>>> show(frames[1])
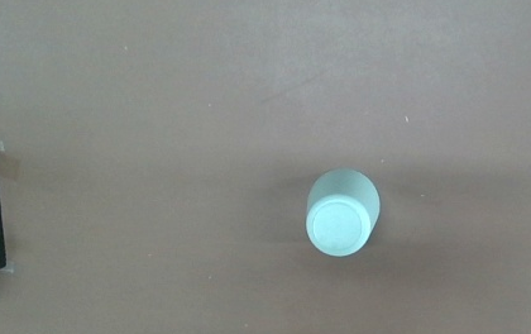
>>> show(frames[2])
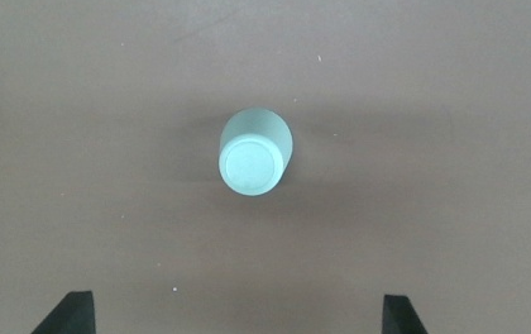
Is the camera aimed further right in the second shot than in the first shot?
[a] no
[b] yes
b
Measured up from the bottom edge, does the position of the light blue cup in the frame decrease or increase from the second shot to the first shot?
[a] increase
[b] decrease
b
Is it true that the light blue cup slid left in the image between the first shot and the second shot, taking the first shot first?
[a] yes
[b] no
a
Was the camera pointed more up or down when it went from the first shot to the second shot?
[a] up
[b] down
b
